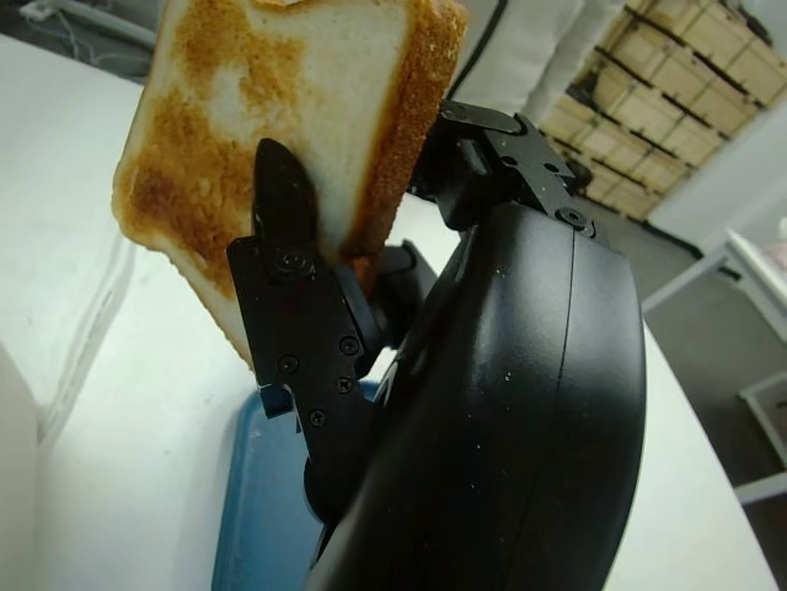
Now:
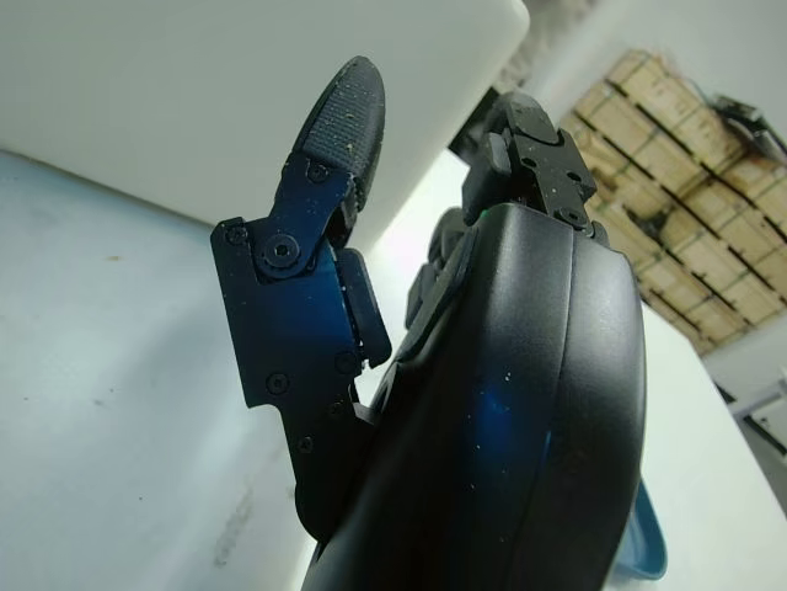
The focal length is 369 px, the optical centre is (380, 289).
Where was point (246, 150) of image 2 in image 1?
out of view
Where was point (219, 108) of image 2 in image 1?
out of view
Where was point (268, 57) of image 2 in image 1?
out of view
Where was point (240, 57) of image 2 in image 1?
out of view
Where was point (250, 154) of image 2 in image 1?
out of view
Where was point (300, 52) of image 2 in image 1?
out of view
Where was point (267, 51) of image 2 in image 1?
out of view
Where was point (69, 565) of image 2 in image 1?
out of view
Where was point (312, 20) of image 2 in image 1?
out of view
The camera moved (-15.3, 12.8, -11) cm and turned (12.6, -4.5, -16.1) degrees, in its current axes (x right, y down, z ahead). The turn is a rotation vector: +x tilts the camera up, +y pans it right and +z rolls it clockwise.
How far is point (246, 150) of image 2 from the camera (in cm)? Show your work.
Same point in image 1: out of view, so can't triangulate
Estimated depth ≈ 19.4 cm
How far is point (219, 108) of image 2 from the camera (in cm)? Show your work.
Same point in image 1: out of view, so can't triangulate
Estimated depth ≈ 17.8 cm
